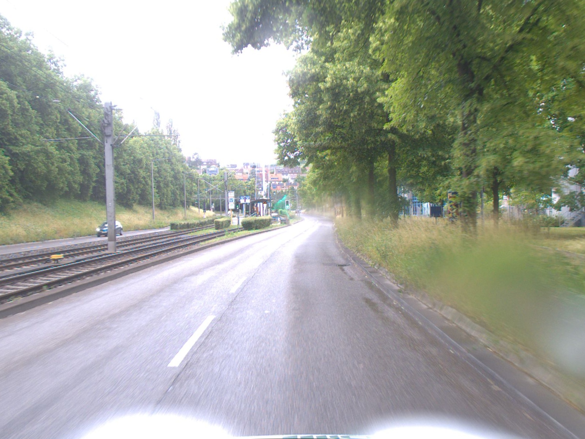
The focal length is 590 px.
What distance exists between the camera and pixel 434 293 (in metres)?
9.37

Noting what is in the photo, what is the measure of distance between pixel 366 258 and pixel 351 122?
478 centimetres

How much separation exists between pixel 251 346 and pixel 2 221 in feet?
143

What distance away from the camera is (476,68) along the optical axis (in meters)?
11.3

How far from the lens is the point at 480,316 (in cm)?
785

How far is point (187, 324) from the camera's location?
849 cm

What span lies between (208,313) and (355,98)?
423 inches

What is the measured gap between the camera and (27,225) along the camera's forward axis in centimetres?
4772

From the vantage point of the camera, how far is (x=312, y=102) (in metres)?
19.3

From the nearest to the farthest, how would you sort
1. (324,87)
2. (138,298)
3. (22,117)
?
(138,298) < (324,87) < (22,117)

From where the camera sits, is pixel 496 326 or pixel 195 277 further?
pixel 195 277

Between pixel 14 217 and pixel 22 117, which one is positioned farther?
pixel 22 117

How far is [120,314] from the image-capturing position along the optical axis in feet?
31.2

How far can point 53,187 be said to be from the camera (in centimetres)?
6296

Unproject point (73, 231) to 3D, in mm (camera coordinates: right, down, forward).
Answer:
(-20865, 1043, 56462)

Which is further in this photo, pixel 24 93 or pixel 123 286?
pixel 24 93

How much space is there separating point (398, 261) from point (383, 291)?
2.91 feet

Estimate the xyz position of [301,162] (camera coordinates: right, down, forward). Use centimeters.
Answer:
(46, -289, 3150)

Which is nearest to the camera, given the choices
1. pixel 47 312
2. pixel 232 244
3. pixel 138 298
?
pixel 47 312

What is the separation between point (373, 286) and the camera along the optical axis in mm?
13230

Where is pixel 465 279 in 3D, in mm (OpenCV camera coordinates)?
(2612, 859, 8906)

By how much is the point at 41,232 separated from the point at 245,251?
2906 cm

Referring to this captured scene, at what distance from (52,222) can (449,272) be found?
168 feet
